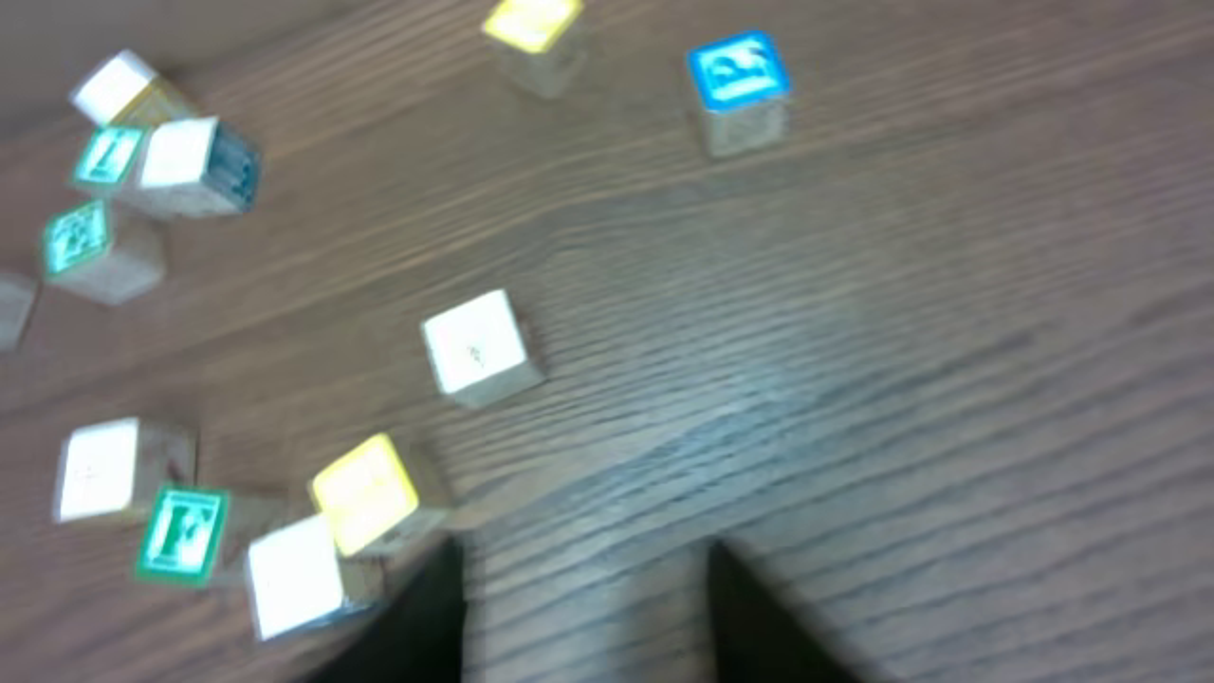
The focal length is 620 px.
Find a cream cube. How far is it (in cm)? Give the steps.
Pixel: (486, 369)
Edge pixels: (436, 371), (523, 334)
Span in the image = √((523 - 436)² + (371 - 334)²) = 95 px
True span ≈ 3.3 cm
Distance from the camera = focal length · true span / span in the image = 620 · 3.3 / 95 = 21.5 cm
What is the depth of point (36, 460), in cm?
26.8
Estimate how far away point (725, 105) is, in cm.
22.5
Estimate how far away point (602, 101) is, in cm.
27.2
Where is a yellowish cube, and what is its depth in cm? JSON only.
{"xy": [382, 496], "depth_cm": 20.2}
